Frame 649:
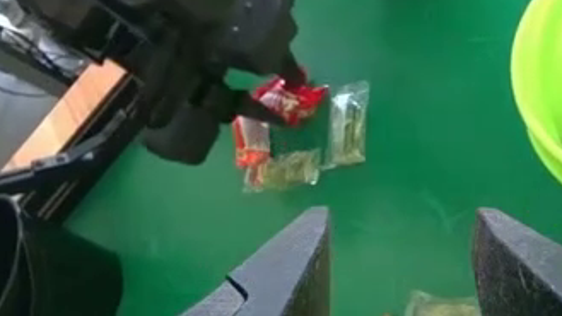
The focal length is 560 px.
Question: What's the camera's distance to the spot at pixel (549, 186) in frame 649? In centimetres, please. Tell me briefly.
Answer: The depth is 34.5 cm.

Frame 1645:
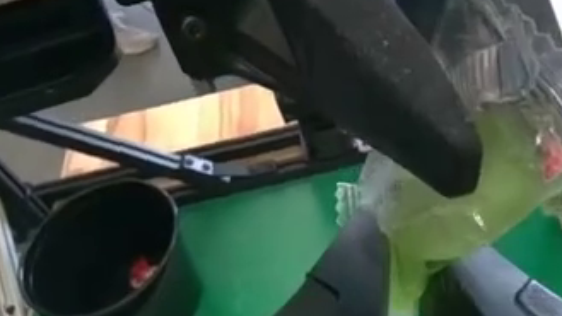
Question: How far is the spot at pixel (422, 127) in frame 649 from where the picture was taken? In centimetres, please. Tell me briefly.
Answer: It's 42.3 cm away.

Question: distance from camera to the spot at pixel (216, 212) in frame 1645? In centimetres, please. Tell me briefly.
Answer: The depth is 68.0 cm.

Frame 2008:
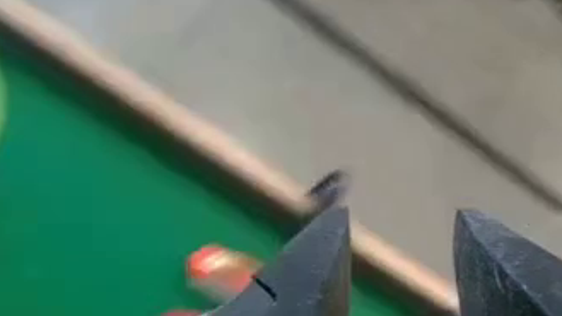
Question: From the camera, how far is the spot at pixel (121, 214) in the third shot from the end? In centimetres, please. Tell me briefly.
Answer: Maybe 61.5 cm.

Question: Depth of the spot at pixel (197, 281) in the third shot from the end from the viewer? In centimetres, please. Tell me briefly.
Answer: Around 50.9 cm.

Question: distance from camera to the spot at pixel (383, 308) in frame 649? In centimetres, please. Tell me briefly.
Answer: Somewhere near 38.7 cm.

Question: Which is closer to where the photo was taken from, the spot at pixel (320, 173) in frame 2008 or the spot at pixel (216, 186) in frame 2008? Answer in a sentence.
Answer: The spot at pixel (216, 186) in frame 2008 is nearer the lens.

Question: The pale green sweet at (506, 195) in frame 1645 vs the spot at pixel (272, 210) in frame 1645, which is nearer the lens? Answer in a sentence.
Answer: The pale green sweet at (506, 195) in frame 1645 is the nearer one.

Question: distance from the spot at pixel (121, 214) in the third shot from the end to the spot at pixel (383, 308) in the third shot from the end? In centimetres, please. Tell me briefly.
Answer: Around 33.1 cm, point to point.

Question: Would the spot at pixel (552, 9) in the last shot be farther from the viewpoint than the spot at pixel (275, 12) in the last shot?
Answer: Yes

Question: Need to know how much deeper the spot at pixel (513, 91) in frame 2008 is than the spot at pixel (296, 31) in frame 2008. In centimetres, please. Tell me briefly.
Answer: Approximately 28.4 cm.

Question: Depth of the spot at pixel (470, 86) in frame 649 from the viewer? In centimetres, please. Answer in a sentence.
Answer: The camera is 41.0 cm from the spot at pixel (470, 86) in frame 649.

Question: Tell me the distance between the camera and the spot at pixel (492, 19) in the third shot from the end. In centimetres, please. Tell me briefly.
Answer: I'd estimate 42.0 cm.

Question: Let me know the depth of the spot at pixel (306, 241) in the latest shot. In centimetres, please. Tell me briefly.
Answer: Looks like 8.9 cm.

